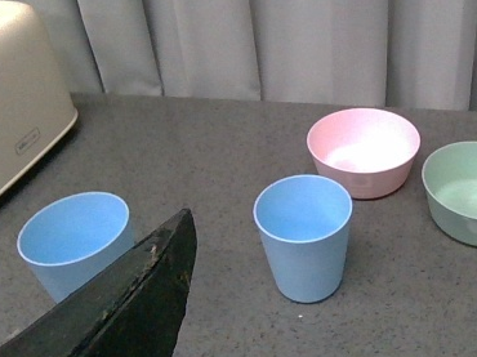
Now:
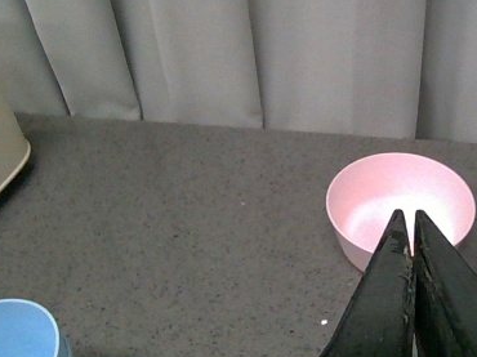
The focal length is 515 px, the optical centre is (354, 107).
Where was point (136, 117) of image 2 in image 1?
[158, 94]
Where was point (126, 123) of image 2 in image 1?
[151, 97]
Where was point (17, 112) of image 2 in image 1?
[67, 86]
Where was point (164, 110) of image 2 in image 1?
[181, 87]
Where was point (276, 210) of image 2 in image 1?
[270, 155]
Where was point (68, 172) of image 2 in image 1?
[107, 131]
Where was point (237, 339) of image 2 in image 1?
[240, 233]
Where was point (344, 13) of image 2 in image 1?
[323, 3]
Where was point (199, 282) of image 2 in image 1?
[211, 200]
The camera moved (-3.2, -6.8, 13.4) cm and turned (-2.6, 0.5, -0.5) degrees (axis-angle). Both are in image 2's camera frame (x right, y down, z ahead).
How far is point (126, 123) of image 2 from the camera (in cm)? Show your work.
In image 1: (151, 97)
Lens distortion: small
Without the rotation = (151, 97) rotated by (2.6, -0.5, 0.5) degrees = (146, 72)
Disparity in y = 72 − 123 = -51 px
Pixels from centre = 72 − 107 = -35 px
Depth = (focal length × move down − pixels from centre × move ahead) / disparity = (515 × (-6.8) − (-35) × 13.4) / (-51) = (-3502 − (-469)) / (-51) = -3033 / (-51) = 59.5 cm
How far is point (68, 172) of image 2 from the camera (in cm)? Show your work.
In image 1: (107, 131)
Lens distortion: small
Without the rotation = (107, 131) rotated by (2.6, -0.5, 0.5) degrees = (102, 105)
Disparity in y = 105 − 172 = -67 px
Pixels from centre = 105 − 107 = -2 px
Depth = (focal length × move down − pixels from centre × move ahead) / disparity = (515 × (-6.8) − (-2) × 13.4) / (-67) = (-3502 − (-26.8)) / (-67) = -3475.2 / (-67) = 51.9 cm
